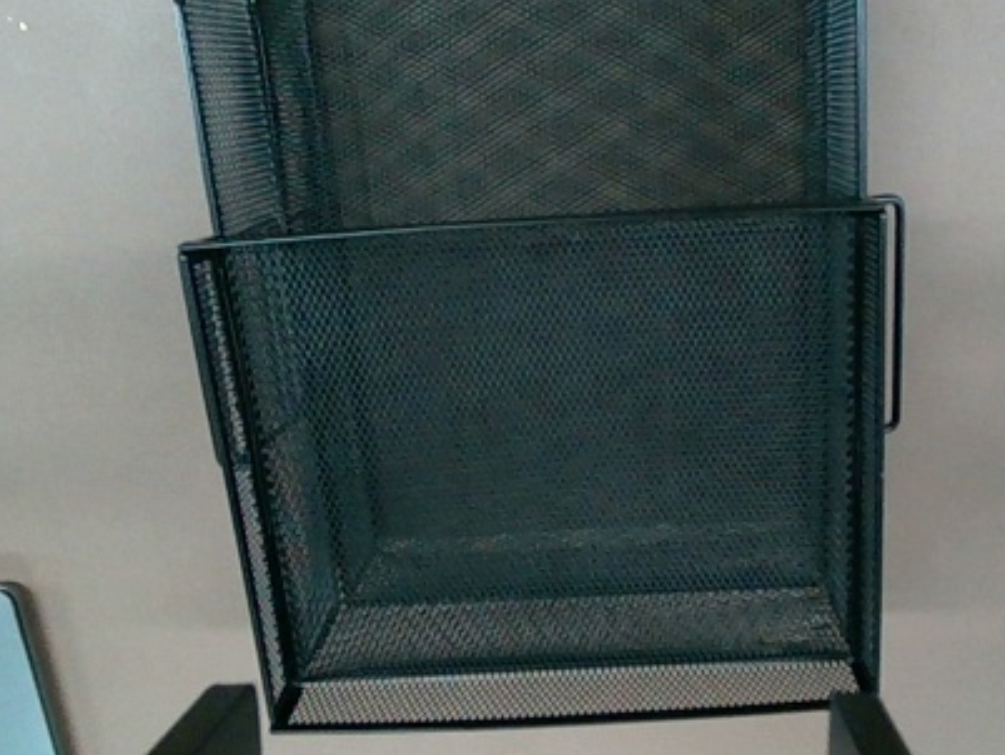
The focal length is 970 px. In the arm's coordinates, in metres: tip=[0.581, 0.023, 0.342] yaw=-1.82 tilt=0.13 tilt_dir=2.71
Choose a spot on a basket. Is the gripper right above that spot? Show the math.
Basket: at (552, 465)
Spot straight below the gripper: (604, 320)
Offset right in the image: about -0.029 m
Offset up in the image: about -0.079 m
Image right, in the arm's axes = (cos(yaw), sin(yaw)) = (cos(-1.82), sin(-1.82)) = (-0.247, -0.969)
Image up, in the arm's axes = (-sin(yaw), cos(yaw)) = (0.969, -0.247)
Move = offset right * image right + offset up * image up = -0.029 * (-0.247, -0.969) + (-0.079) * (0.969, -0.247) = (-0.069, 0.048) m
Target = tip + move = (0.581, 0.023) + (-0.069, 0.048) = (0.512, 0.071) m
Length of the move = sqrt((-0.069)^2 + 0.048^2) = 0.084 m
Lined up (within 0.02 m)? 0.084 >= 0.02, so no
